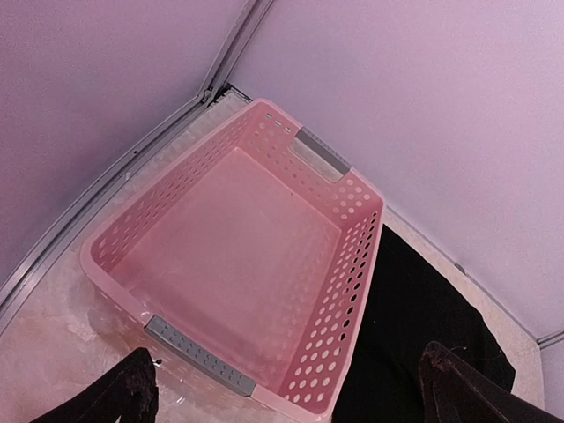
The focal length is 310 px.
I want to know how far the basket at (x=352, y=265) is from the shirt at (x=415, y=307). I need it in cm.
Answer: Best guess: 18.3 centimetres.
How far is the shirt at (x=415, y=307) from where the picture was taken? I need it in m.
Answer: Around 0.435 metres.
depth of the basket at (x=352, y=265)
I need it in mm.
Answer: The camera is 337 millimetres from the basket at (x=352, y=265).
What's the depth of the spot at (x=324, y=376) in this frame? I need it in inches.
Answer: Around 9.0 inches.
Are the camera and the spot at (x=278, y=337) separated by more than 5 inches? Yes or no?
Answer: yes
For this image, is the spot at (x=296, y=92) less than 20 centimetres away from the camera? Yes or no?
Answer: no
